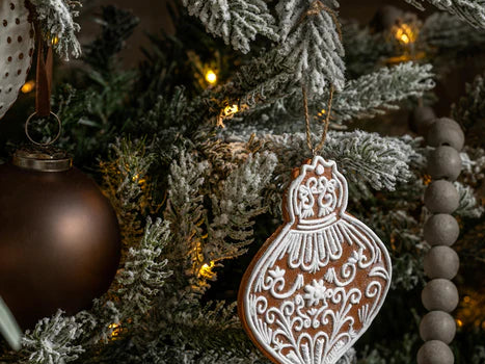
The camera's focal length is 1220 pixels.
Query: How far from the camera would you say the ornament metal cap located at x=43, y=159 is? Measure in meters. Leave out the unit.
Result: 0.497
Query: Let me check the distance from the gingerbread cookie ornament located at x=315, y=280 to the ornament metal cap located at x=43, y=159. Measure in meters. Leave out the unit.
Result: 0.124
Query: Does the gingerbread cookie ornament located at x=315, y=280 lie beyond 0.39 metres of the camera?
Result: Yes
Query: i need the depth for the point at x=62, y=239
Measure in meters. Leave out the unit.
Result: 0.485
